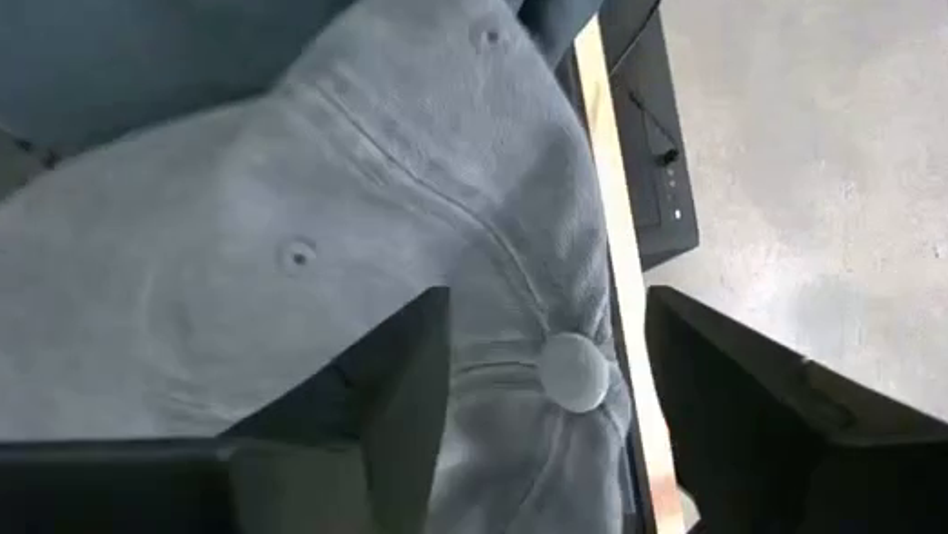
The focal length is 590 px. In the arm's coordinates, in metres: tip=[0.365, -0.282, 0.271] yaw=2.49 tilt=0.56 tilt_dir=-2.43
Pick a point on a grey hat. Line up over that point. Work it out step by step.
Grey hat: pixel (572, 369)
Going straight down, the gripper lands at: (541, 308)
Error right in the image ~ 0.006 m
Error up in the image ~ -0.013 m
Image right, in the arm's axes = (cos(yaw), sin(yaw)) = (cos(2.49), sin(2.49)) = (-0.795, 0.606)
Image up, in the arm's axes = (-sin(yaw), cos(yaw)) = (-0.606, -0.795)
Move = error right * image right + error up * image up = 0.006 * (-0.795, 0.606) + (-0.013) * (-0.606, -0.795) = (0.003, 0.014) m
Target = tip + move = (0.365, -0.282) + (0.003, 0.014) = (0.368, -0.268) m
Length of the move = sqrt(0.003**2 + 0.014**2) = 0.014 m
Lined up already (within 0.02 m)? 0.014 < 0.02, so yes
